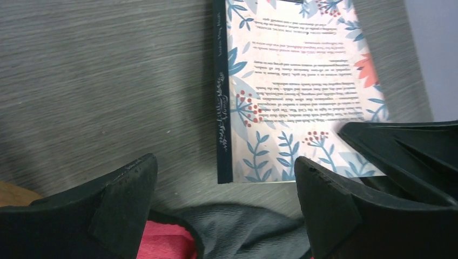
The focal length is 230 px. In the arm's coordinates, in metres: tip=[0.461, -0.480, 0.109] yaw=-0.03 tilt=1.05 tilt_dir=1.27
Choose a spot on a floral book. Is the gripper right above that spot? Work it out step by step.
Floral book: pixel (296, 80)
Where the gripper would land: (190, 158)
Gap right in the image ≈ 0.069 m
Gap up in the image ≈ 0.064 m
Image right, in the arm's axes = (cos(yaw), sin(yaw)) = (cos(-0.03), sin(-0.03)) = (1.000, -0.030)
Image up, in the arm's axes = (-sin(yaw), cos(yaw)) = (0.030, 1.000)
Move = gap right × image right + gap up × image up = 0.069 × (1.000, -0.030) + 0.064 × (0.030, 1.000) = (0.071, 0.062) m
New position = tip + move = (0.461, -0.480) + (0.071, 0.062) = (0.532, -0.418) m
Length of the move = √(0.071² + 0.062²) = 0.094 m
Lined up (within 0.02 m)? 0.094 ≥ 0.02, so no
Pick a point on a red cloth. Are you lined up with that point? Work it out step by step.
Red cloth: pixel (167, 243)
Where the gripper would land: (190, 158)
Gap right in the image ≈ -0.021 m
Gap up in the image ≈ -0.072 m
Image right, in the arm's axes = (cos(yaw), sin(yaw)) = (cos(-0.03), sin(-0.03)) = (1.000, -0.030)
Image up, in the arm's axes = (-sin(yaw), cos(yaw)) = (0.030, 1.000)
Move = gap right × image right + gap up × image up = -0.021 × (1.000, -0.030) + (-0.072) × (0.030, 1.000) = (-0.023, -0.071) m
New position = tip + move = (0.461, -0.480) + (-0.023, -0.071) = (0.438, -0.551) m
Length of the move = √((-0.023)² + (-0.071)²) = 0.075 m
Lined up (within 0.02 m)? 0.075 ≥ 0.02, so no
